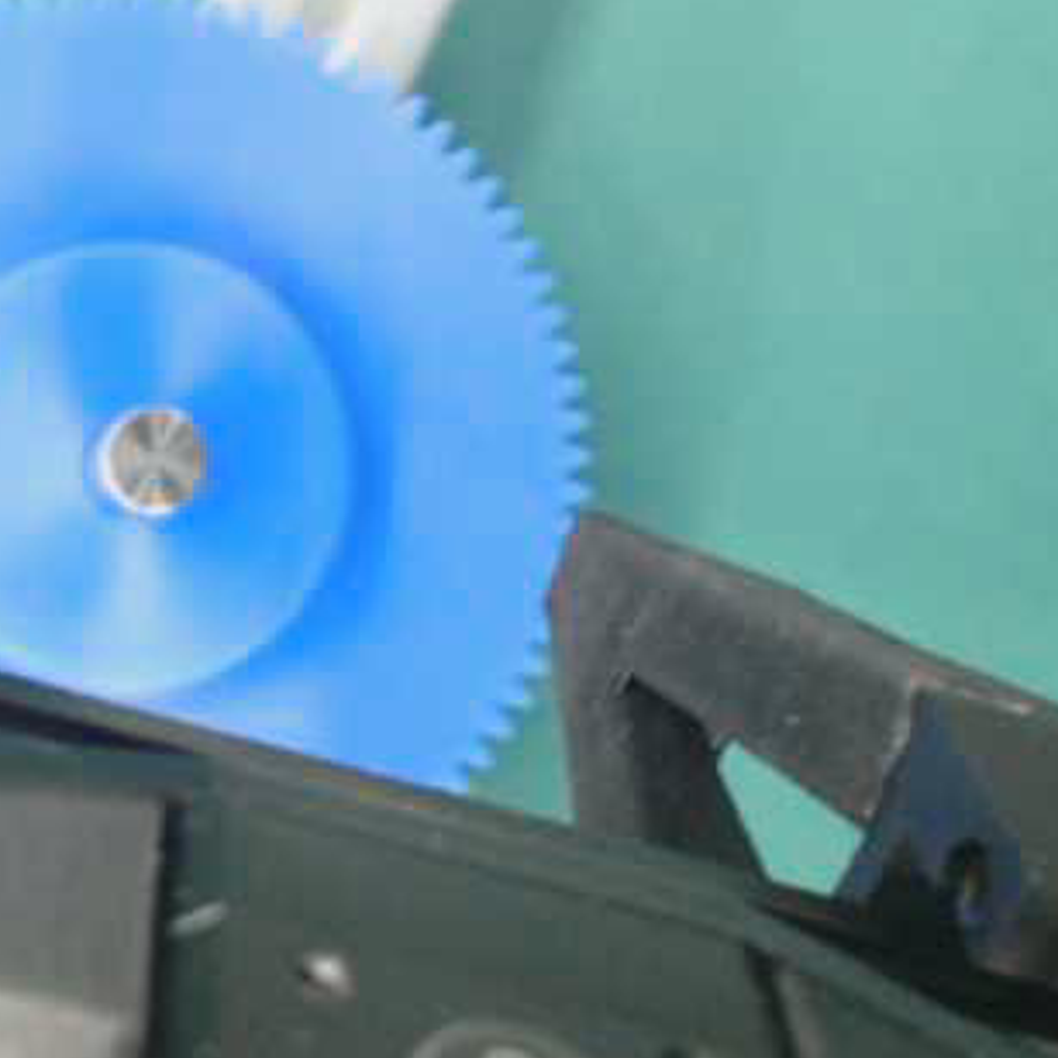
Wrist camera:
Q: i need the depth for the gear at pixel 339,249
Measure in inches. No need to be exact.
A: 10in
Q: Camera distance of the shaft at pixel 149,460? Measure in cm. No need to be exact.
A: 26cm
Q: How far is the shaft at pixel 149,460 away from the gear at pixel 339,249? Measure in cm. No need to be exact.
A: 3cm
